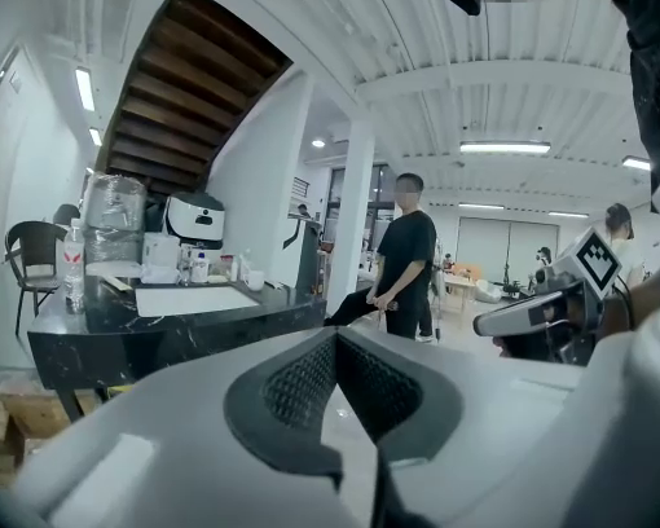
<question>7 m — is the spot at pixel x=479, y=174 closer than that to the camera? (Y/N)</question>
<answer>Y</answer>
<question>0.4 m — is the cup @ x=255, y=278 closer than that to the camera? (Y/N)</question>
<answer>N</answer>
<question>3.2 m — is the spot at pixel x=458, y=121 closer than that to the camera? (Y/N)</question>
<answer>Y</answer>
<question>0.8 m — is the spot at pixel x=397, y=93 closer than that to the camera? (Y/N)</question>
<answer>N</answer>
